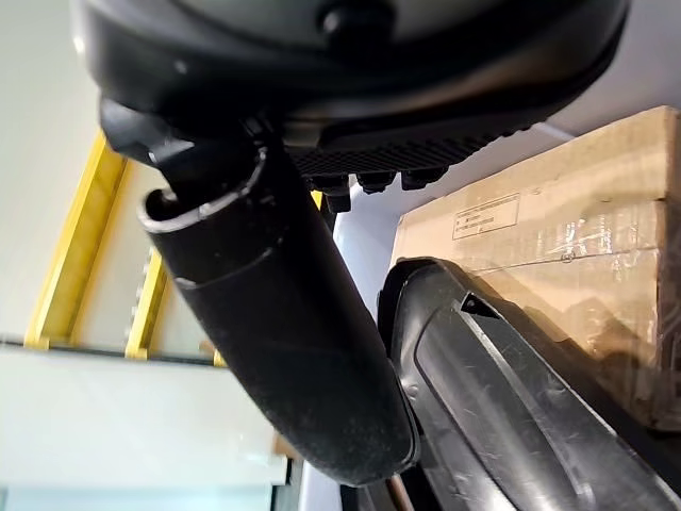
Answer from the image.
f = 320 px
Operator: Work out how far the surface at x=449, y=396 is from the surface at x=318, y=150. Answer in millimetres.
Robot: Roughly 218 mm
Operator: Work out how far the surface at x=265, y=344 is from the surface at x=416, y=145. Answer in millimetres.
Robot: Roughly 49 mm
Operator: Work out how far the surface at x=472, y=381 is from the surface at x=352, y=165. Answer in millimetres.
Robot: Roughly 191 mm
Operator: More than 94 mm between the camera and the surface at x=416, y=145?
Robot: Nope
